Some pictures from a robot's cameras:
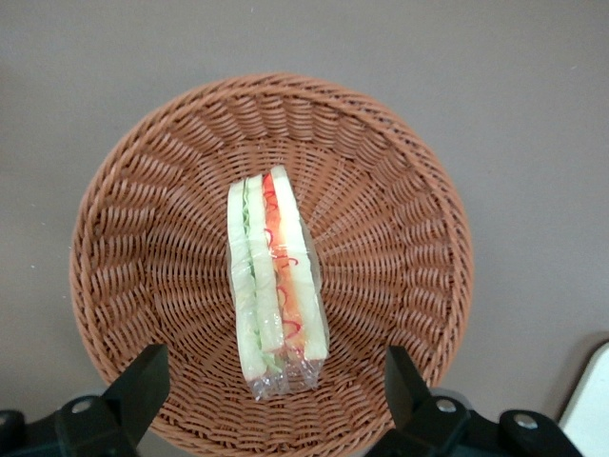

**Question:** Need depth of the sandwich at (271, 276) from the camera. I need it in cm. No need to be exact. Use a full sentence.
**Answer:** The range from the camera to the sandwich at (271, 276) is 21 centimeters.

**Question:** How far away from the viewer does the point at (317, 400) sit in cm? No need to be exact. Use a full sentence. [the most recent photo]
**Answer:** From where the picture was taken, the point at (317, 400) is about 31 centimeters away.

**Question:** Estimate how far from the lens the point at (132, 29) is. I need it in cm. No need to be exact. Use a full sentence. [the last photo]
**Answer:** In camera coordinates, the point at (132, 29) has a depth of 30 centimeters.

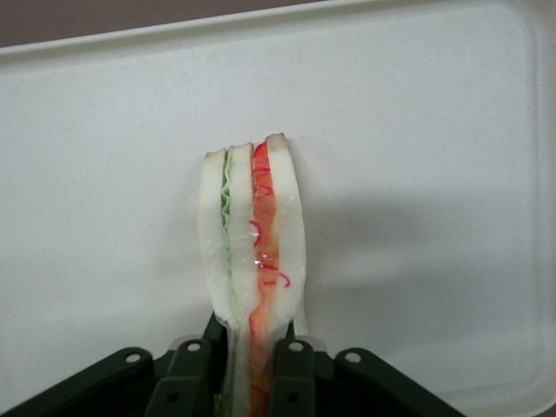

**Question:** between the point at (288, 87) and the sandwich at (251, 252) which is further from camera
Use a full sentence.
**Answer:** Between the point at (288, 87) and the sandwich at (251, 252), the one lying at greater depth is the point at (288, 87).

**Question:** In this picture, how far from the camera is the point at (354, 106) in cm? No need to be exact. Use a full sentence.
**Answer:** The point at (354, 106) is at a depth of 20 centimeters.

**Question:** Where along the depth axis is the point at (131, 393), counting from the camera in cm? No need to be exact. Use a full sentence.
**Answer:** Measured from the camera, the point at (131, 393) is 10 centimeters away.

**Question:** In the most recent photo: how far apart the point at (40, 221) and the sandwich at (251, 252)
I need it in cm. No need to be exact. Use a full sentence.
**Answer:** Measured in 3D, the distance from the point at (40, 221) to the sandwich at (251, 252) is 15 centimeters.

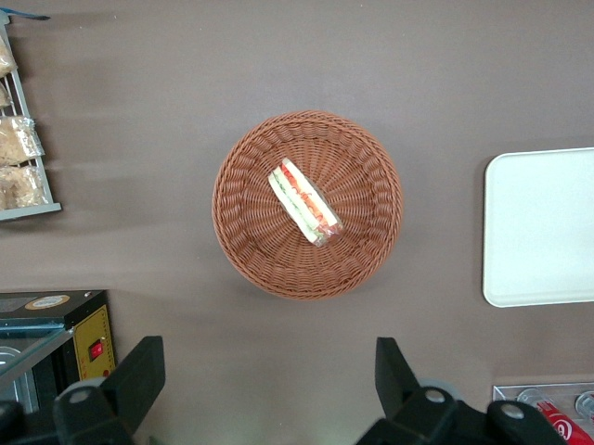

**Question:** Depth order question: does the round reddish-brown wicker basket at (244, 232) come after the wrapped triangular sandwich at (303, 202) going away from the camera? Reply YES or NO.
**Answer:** YES

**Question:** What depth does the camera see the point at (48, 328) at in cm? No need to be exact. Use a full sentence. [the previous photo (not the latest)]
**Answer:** The point at (48, 328) has a depth from the camera of 21 centimeters.

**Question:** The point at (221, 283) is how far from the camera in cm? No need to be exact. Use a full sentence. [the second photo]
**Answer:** The point at (221, 283) sits 14 centimeters from the camera.

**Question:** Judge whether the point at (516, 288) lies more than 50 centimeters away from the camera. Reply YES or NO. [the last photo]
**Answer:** YES

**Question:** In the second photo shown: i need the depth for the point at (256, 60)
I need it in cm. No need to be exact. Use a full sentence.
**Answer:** Seen from the camera, the point at (256, 60) lies at a depth of 19 centimeters.

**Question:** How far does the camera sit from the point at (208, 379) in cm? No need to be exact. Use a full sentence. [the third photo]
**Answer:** The point at (208, 379) lies at roughly 67 centimeters from the camera.

